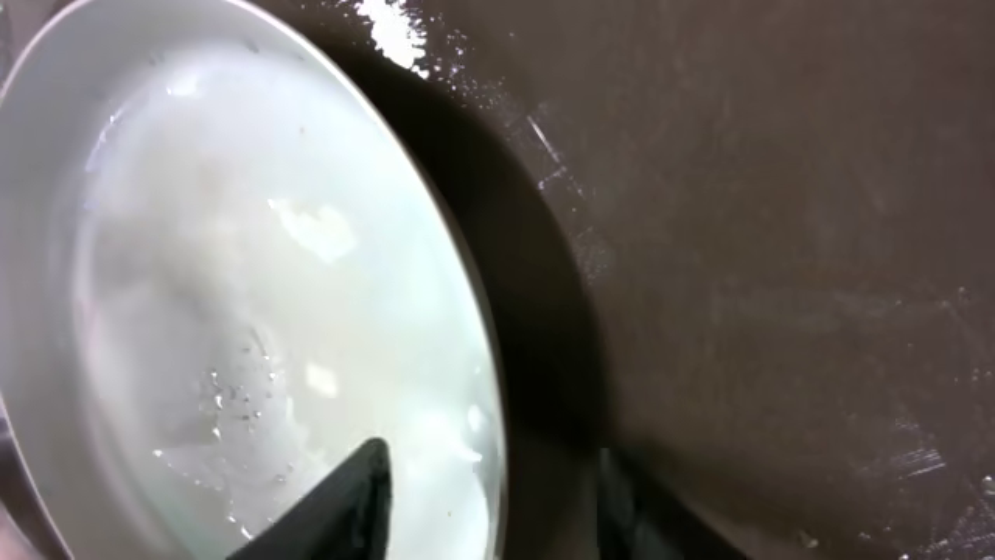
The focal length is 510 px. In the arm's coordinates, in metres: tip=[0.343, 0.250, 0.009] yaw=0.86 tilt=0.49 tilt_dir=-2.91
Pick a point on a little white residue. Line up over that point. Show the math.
Little white residue: at (397, 33)
Going straight down, the gripper lands at: (512, 440)
Error right in the image: about -0.031 m
Error up in the image: about 0.085 m
Image right, in the arm's axes = (cos(yaw), sin(yaw)) = (cos(0.86), sin(0.86)) = (0.652, 0.758)
Image up, in the arm's axes = (-sin(yaw), cos(yaw)) = (-0.758, 0.652)
Move = error right * image right + error up * image up = -0.031 * (0.652, 0.758) + 0.085 * (-0.758, 0.652) = (-0.085, 0.032) m
Goal = tip + move = (0.343, 0.250) + (-0.085, 0.032) = (0.258, 0.282) m
Length of the move = sqrt((-0.085)^2 + 0.032^2) = 0.091 m
Already lined up (within 0.02 m)? 0.091 >= 0.02, so no
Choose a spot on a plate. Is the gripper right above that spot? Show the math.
Plate: at (235, 313)
Going straight down, the gripper lands at: (512, 440)
Error right in the image: about -0.082 m
Error up in the image: about 0.018 m
Image right, in the arm's axes = (cos(yaw), sin(yaw)) = (cos(0.86), sin(0.86)) = (0.652, 0.758)
Image up, in the arm's axes = (-sin(yaw), cos(yaw)) = (-0.758, 0.652)
Move = error right * image right + error up * image up = -0.082 * (0.652, 0.758) + 0.018 * (-0.758, 0.652) = (-0.067, -0.050) m
Goal = tip + move = (0.343, 0.250) + (-0.067, -0.050) = (0.276, 0.200) m
Length of the move = sqrt((-0.067)^2 + (-0.050)^2) = 0.084 m
Lined up (within 0.02 m)? 0.084 >= 0.02, so no
